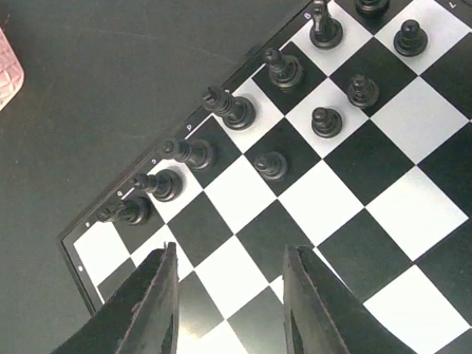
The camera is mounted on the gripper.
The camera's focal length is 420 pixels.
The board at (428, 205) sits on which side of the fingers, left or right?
Compared with the jaws, the board is off to the right.
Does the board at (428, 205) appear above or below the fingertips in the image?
The board at (428, 205) appears above the fingertips in the image.
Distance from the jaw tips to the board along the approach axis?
Projected onto the approach axis, the distance from the fingertips to the board comes to 85 millimeters.
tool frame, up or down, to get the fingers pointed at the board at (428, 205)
In the tool frame, pointing straight at the board at (428, 205) requires the gripper to move down.
